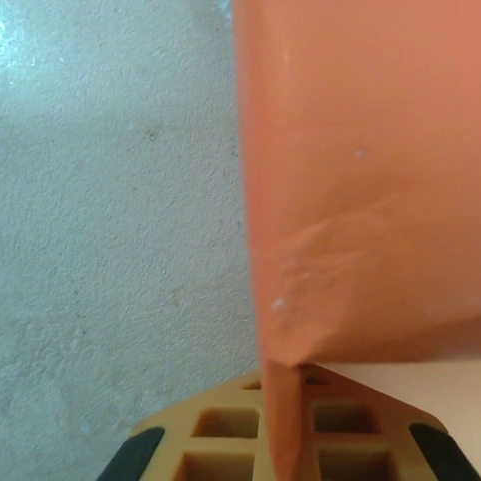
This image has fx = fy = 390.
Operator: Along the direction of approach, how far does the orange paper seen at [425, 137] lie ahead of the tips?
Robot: 46 mm.
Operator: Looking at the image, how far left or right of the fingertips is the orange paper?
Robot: 40 mm right.
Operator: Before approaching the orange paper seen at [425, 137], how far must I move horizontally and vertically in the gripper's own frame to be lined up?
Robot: 40 mm right / 48 mm up.
